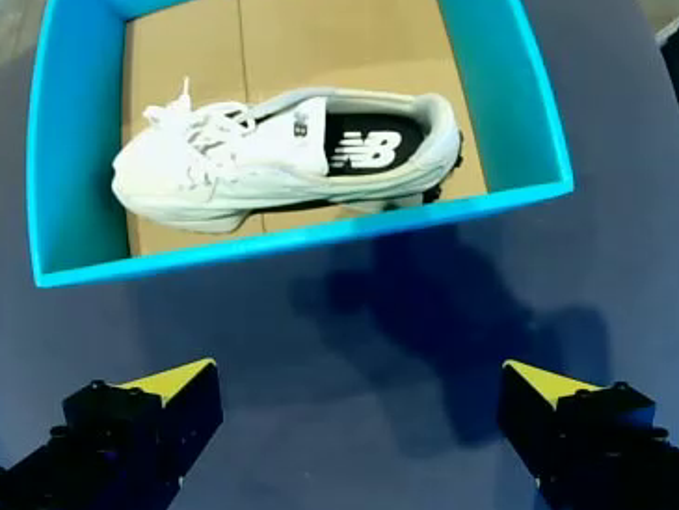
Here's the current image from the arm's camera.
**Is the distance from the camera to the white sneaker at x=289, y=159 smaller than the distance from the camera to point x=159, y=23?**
Yep

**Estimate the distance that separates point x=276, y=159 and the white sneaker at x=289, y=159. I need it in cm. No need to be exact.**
Roughly 1 cm in a straight line.

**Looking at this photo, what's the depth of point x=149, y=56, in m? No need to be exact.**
Close to 0.35 m.

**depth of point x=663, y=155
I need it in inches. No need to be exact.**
Approximately 13 in.

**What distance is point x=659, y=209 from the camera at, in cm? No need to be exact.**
34 cm, roughly.

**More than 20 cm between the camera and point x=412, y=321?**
Yep

